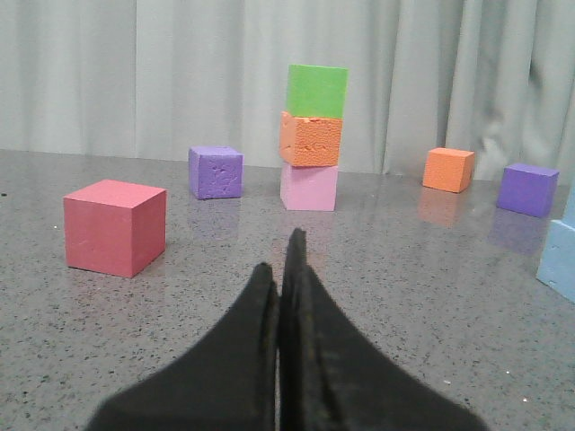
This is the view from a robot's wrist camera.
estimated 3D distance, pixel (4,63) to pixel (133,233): 570 millimetres.
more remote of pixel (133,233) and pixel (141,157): Pixel (141,157).
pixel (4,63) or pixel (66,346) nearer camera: Pixel (66,346).
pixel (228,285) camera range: 360 millimetres.
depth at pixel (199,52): 741 millimetres.
